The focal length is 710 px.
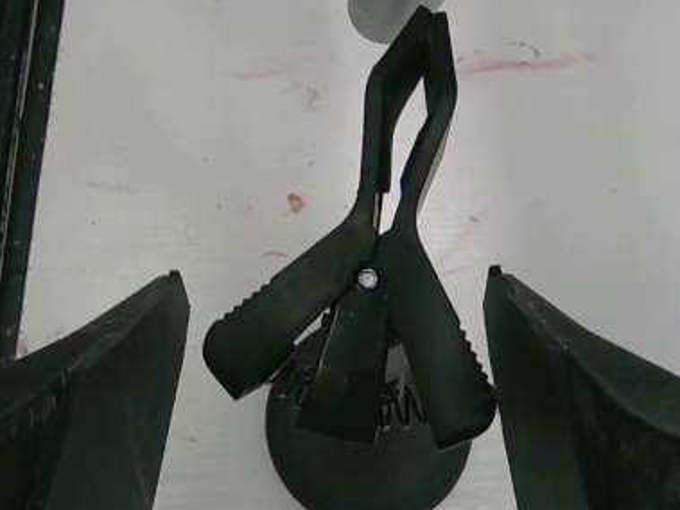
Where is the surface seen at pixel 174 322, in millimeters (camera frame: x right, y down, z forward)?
(-32, 13, 139)

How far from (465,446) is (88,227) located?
0.25 meters

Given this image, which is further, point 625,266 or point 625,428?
point 625,266

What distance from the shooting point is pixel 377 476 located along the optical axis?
368mm

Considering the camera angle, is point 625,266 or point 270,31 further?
point 270,31

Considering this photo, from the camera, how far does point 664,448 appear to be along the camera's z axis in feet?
0.20

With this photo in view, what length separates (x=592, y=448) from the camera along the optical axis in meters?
0.08

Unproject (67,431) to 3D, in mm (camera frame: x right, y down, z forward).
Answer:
(-34, 22, 90)

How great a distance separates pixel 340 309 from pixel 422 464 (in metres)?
0.26

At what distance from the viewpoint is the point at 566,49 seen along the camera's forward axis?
457mm

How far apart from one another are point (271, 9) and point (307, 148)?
110 mm

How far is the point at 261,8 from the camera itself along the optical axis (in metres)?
0.47

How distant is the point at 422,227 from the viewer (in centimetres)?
42.1

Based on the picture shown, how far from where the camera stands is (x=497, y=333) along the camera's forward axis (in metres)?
0.13

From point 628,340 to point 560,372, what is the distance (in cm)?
33.2

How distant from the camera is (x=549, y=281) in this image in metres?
0.41

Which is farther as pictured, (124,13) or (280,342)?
(124,13)

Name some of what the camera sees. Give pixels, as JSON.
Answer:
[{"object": "spring clip", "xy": [386, 234]}]
